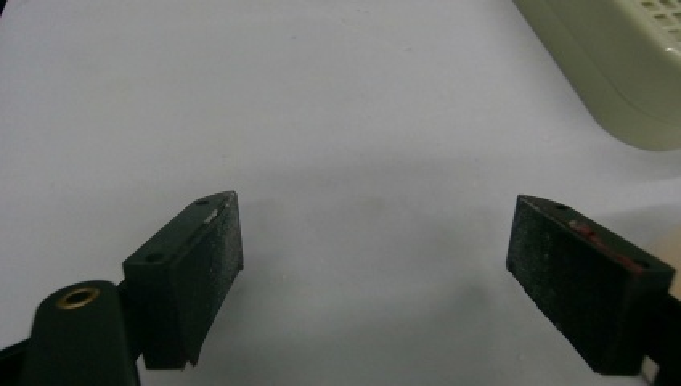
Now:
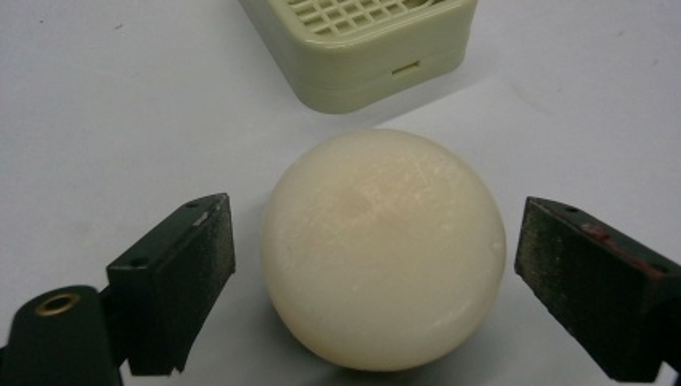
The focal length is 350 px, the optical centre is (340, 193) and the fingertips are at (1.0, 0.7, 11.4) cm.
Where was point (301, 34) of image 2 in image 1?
[662, 40]
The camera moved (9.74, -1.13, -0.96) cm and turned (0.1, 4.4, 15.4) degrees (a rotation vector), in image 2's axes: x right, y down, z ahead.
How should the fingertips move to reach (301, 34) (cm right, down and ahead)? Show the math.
Match in image 1: (662, 40)
Lens distortion: small
With the camera's turn undone = (662, 40) rotated by (-0.1, -4.4, -15.4) degrees = (568, -22)
Disparity in x = 568 - 301 = 267 px
Pixels from centre = 568 - 340 = 228 px
Depth = (focal length * move right - pixels from centre * move ahead) / disparity = (350 * 9.74 - 228 * (-0.96)) / 267 = (3409 - (-218.88)) / 267 = 3627.88 / 267 = 13.6 cm
Right of the camera = (x - centre x) * depth / focal length = (301 - 340) * 13.6 / 350 = -1.5 cm
Down from the camera = (y - centre y) * depth / focal length = (34 - 193) * 13.6 / 350 = -6.2 cm
From the fingertips = (right, down, depth) - fingertips = (-1.5, -6.2, 13.6) - (1.0, 0.7, 11.4) = (-2.5, -6.9, 2.2) cm
Between the fingers? no
